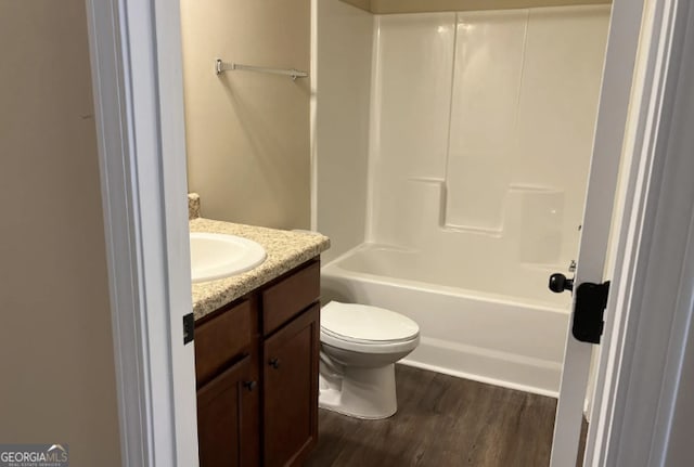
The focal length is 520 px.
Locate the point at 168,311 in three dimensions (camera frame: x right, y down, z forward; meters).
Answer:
(-0.30, 0.13, 0.86)

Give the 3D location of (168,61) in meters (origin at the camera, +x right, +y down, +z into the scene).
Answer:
(-0.27, -0.26, 0.78)

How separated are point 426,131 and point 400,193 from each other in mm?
442

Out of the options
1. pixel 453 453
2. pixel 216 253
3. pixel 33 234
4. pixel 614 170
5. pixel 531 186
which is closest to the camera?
pixel 614 170

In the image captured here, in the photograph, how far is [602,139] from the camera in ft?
2.48

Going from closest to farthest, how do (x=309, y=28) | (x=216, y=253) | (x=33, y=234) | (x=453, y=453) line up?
(x=33, y=234), (x=216, y=253), (x=453, y=453), (x=309, y=28)

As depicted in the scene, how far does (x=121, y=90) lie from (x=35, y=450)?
0.82 m

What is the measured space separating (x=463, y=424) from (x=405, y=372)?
0.51 meters

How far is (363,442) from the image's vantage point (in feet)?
6.96

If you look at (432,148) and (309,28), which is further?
(432,148)

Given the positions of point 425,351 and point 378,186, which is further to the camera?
point 378,186

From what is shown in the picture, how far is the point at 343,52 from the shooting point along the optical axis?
291cm

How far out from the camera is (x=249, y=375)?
1423 mm

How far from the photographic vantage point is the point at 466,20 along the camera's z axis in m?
3.09

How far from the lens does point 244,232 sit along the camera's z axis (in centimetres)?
175

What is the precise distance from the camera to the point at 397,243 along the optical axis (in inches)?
140

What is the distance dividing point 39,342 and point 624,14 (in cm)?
114

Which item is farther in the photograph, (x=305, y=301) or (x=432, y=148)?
(x=432, y=148)

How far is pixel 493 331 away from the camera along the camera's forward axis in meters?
2.57

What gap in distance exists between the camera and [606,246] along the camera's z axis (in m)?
0.78

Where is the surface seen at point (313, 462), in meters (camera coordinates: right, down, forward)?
(-0.13, 0.88, 2.00)

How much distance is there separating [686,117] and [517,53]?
2716 mm

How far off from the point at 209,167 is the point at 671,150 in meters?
1.75
